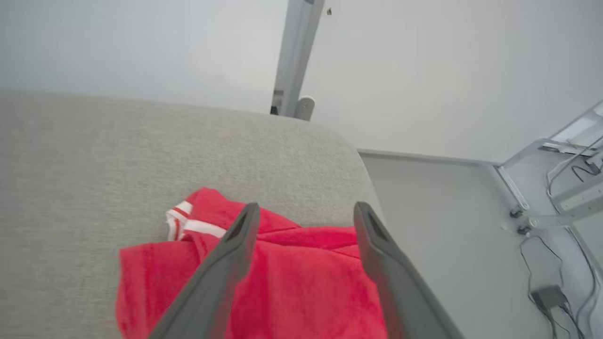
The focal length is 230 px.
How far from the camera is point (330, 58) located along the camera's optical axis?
542 millimetres

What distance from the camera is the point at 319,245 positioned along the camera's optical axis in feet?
0.720

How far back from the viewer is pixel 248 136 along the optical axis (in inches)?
13.42

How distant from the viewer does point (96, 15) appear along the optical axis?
1.061ft

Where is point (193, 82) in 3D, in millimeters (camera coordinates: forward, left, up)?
(447, 206, 171)

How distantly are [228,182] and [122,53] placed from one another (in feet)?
1.026

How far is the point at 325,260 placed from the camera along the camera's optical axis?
20.1 centimetres

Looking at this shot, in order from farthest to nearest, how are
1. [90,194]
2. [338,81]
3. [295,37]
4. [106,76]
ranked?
[338,81], [295,37], [106,76], [90,194]

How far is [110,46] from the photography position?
14.22 inches

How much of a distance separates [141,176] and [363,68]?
53.3cm

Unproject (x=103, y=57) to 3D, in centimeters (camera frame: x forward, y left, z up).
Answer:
(37.2, 32.7, 18.8)

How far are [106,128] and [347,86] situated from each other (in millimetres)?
524

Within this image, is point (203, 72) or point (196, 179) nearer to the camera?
point (196, 179)

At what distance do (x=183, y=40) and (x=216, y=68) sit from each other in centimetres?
7.2

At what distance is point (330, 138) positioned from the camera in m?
0.404

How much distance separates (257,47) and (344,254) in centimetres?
38.7

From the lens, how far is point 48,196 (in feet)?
0.691

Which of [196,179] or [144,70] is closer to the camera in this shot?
[196,179]

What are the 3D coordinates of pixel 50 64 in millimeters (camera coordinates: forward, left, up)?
(357, 409, 174)

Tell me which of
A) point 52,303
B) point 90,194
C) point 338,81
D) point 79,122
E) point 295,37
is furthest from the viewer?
point 338,81

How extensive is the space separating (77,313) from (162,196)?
11.4cm

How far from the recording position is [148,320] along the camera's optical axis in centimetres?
14.5

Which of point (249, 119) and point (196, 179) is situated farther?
point (249, 119)
